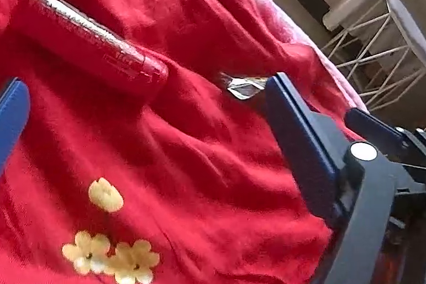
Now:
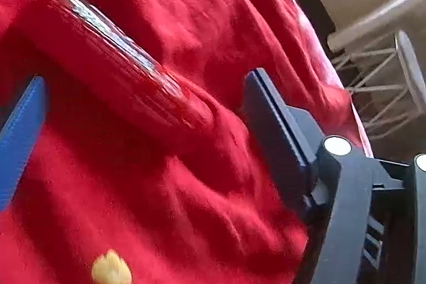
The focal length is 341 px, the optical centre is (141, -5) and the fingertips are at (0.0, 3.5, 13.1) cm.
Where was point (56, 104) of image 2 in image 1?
[46, 70]
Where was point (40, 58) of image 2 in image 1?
[31, 44]
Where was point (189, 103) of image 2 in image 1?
[145, 61]
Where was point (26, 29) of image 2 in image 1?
[18, 26]
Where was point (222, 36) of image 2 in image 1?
[174, 14]
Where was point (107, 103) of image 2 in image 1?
[84, 68]
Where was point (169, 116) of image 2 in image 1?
[130, 70]
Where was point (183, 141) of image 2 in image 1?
[147, 90]
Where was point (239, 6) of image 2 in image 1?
out of view
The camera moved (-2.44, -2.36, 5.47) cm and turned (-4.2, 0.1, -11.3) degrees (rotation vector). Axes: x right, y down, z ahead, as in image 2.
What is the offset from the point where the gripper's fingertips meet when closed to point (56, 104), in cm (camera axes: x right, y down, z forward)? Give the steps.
In image 1: (46, 70)
Lens distortion: small
Corrected for the turn = (46, 70) rotated by (4.2, -0.1, 11.3) degrees = (36, 25)
Shift in y = 25 - 104 = -79 px
Pixels from centre = 25 - (-5) = 30 px
Depth = (focal length · move down - pixels from centre · move ahead) / shift = (341 · (-2.36) - 30 · 5.47) / (-79) = (-804.76 - 164.1) / (-79) = -968.86 / (-79) = 12.3 cm
Right of the camera ≈ -3.3 cm
Down from the camera ≈ 4.2 cm
Offset = (right, down, depth) - fingertips = (-3.3, 4.2, 12.3) - (0.0, 3.5, 13.1) = (-3.3, 0.7, -0.8) cm
Is that point where the fingertips would close? maybe
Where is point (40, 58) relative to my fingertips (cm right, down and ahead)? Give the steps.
In image 1: (31, 44)
Lens distortion: small
Corrected for the turn = (31, 44) rotated by (4.2, -0.1, 11.3) degrees = (26, -3)
Shift in y = -3 - 58 = -61 px
Pixels from centre = -3 - (-5) = 2 px
Depth = (focal length · move down - pixels from centre · move ahead) / shift = (341 · (-2.36) - 2 · 5.47) / (-61) = (-804.76 - 10.94) / (-61) = -815.7 / (-61) = 13.4 cm
Right of the camera ≈ -4.2 cm
Down from the camera ≈ 2.6 cm
Offset = (right, down, depth) - fingertips = (-4.2, 2.6, 13.4) - (0.0, 3.5, 13.1) = (-4.2, -0.9, 0.3) cm
Is that point where the fingertips would close? maybe
